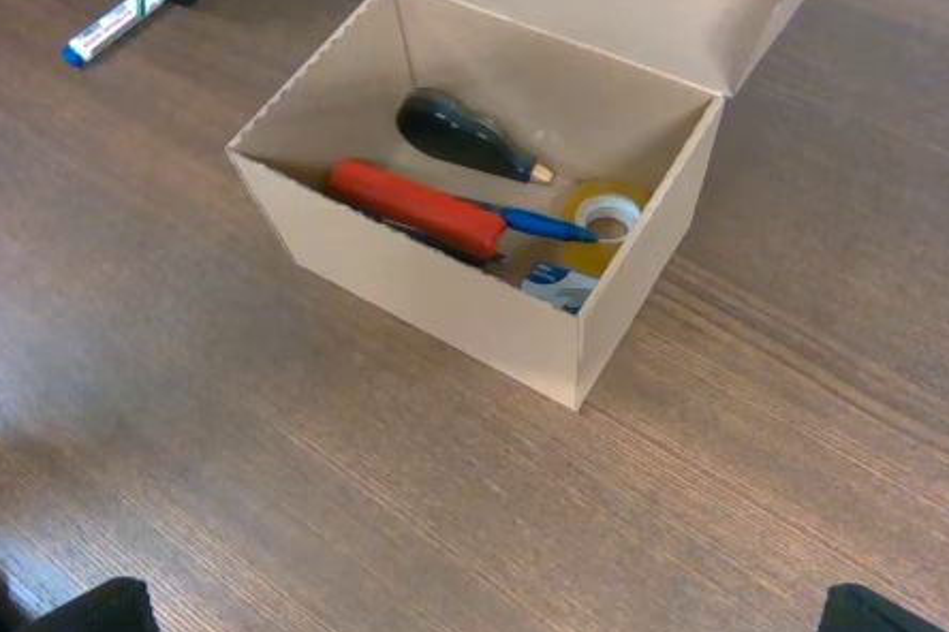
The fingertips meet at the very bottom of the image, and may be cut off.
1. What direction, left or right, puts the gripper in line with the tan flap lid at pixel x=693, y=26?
right
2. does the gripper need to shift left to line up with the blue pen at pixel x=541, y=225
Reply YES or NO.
NO
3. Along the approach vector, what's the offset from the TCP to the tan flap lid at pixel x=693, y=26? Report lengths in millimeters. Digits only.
307
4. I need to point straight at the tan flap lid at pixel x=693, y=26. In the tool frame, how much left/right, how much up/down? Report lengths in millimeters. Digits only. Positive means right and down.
99, -79
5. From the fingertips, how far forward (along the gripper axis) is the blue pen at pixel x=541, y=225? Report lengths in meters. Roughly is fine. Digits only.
0.30
